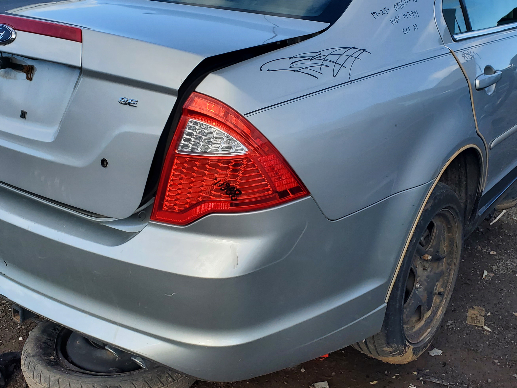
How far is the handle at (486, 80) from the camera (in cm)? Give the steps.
Edge pixels: (474, 84), (501, 74)
True size ≈ 9.2 cm
Apparent size = √((501 − 474)² + (84 − 74)²) = 29 px
Focal length ≈ 600 px
Depth = focal length × true size / apparent size = 600 × 9.2 / 29 = 190.3 cm
